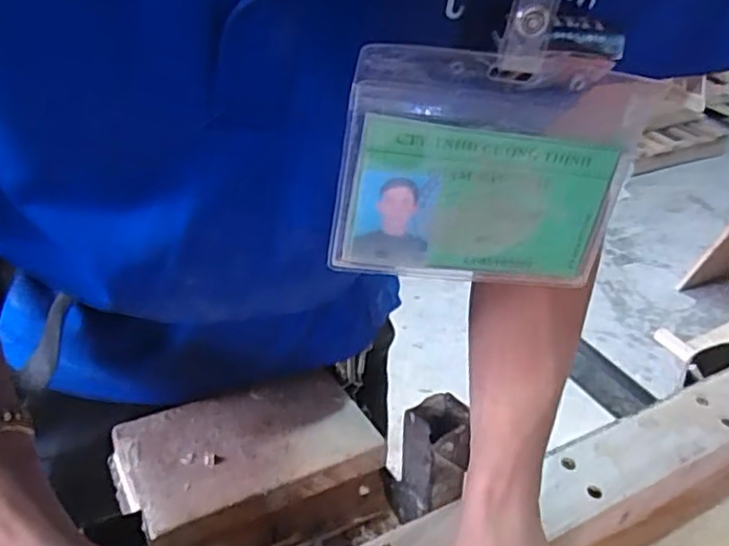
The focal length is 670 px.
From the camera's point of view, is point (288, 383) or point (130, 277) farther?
point (288, 383)

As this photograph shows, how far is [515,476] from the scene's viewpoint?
0.339 meters

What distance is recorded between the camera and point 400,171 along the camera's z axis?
226 mm

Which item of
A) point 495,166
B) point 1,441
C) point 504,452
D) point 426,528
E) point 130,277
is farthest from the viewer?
point 426,528

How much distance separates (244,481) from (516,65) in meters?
0.301

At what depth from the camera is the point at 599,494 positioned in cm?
43.0

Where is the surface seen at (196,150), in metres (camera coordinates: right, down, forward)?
(-0.066, -0.048, 0.260)

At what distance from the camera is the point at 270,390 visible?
47.2 centimetres

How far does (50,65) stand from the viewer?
21.9cm

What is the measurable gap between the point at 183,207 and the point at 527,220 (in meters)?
0.143

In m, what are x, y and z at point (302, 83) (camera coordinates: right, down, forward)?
(-0.023, -0.069, 0.241)

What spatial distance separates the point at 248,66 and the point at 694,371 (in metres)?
1.029

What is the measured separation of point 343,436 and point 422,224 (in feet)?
0.800

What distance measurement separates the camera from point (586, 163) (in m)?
0.231

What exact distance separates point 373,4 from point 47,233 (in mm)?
183

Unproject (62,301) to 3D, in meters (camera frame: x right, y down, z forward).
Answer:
(-0.173, 0.016, 0.381)

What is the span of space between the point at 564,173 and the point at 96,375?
0.318m

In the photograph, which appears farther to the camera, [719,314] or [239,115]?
[719,314]

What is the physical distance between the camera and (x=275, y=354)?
1.502 feet

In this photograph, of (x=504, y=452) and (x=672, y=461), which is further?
(x=672, y=461)

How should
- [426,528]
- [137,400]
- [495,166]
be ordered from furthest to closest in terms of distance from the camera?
[137,400], [426,528], [495,166]

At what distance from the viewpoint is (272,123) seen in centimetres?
25.4

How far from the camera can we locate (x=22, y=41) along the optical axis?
0.685 ft
